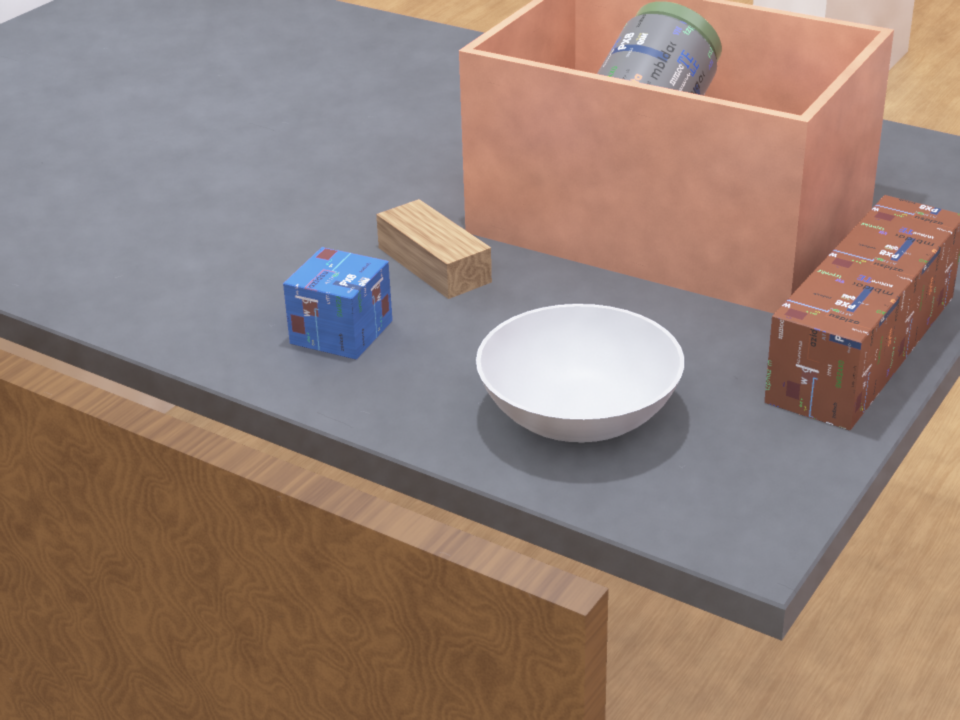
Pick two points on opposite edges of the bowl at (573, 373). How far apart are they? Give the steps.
Physical span ≈ 14.5 cm
Endpoints: (479, 373), (681, 373)
Span in the image = 681 − 479 = 202 px
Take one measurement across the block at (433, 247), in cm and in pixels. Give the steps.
Physical span ≈ 5.5 cm
Endpoints: (416, 274), (451, 221)
Span in the image = √((451 − 416)² + (274 − 221)²) = 64 px
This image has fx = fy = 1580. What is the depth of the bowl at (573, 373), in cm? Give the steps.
Depth = focal length × physical span / span in the image = 1580 × 14.5 / 202 = 113.4 cm
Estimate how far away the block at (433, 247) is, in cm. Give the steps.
Depth = focal length × physical span / span in the image = 1580 × 5.5 / 64 = 135.8 cm
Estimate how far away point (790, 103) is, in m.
1.38
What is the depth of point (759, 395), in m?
1.17
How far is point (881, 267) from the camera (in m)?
1.17
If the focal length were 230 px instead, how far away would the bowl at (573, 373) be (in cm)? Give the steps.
Depth = focal length × physical span / span in the image = 230 × 14.5 / 202 = 16.5 cm
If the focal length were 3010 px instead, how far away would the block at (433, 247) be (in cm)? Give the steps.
Depth = focal length × physical span / span in the image = 3010 × 5.5 / 64 = 258.7 cm
